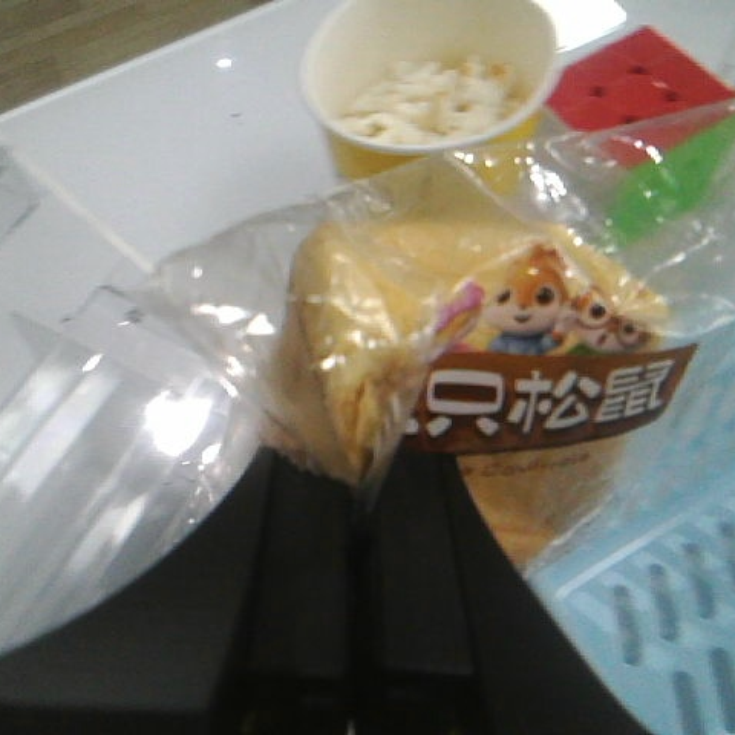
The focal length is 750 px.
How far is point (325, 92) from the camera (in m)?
0.36
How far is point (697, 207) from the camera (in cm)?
16.4
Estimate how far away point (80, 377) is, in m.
0.50
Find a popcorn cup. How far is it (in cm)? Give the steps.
Pixel: (368, 37)
Opposite edges: (302, 88), (550, 88)
Size in the image = 550 - 302 = 248 px
True size: about 11.5 cm
Distance from the camera = focal length * true size / size in the image = 750 * 11.5 / 248 = 34.8 cm
